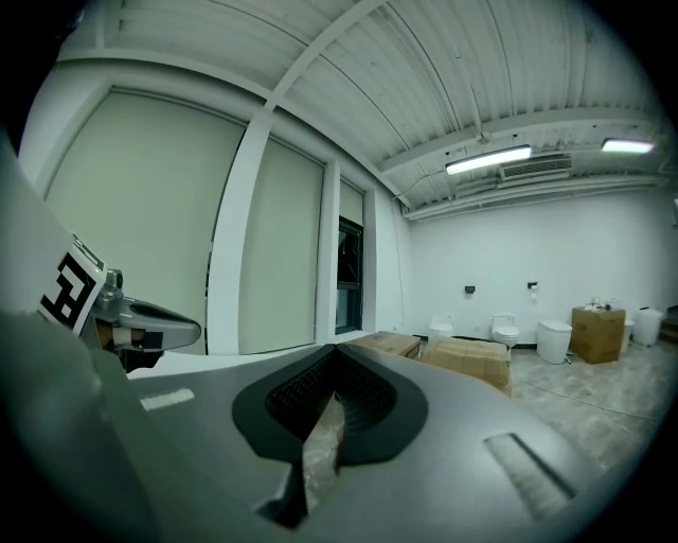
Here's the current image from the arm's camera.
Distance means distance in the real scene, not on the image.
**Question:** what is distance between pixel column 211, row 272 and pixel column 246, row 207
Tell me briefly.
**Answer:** The distance is about 0.52 m.

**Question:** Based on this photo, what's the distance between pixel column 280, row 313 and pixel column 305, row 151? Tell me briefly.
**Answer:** They're about 1.74 m apart.

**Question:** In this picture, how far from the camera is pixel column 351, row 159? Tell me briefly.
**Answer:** Close to 1.88 m.

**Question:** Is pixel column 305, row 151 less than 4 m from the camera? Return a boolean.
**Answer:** True

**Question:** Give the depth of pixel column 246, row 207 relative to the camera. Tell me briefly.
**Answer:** Looks like 1.04 m.

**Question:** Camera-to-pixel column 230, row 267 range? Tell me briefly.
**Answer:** Approximately 0.95 m.

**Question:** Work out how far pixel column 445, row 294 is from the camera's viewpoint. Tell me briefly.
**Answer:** It's about 2.53 m away.

